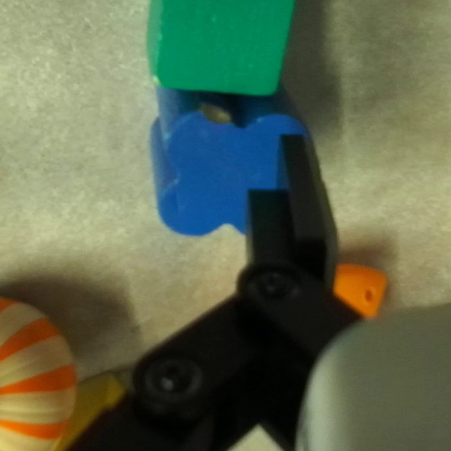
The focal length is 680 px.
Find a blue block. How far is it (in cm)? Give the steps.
Position in the image: (218, 131)
Edge pixels: (226, 223), (230, 95)
Size in the image = sqrt((230 - 226)^2 + (223 - 95)^2) = 128 px
Physical size: about 3.3 cm
Distance = focal length * physical size / size in the image = 680 * 3.3 / 128 = 17.5 cm
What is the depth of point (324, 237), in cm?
11.3
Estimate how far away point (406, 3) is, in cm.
19.9
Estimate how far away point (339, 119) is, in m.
0.21
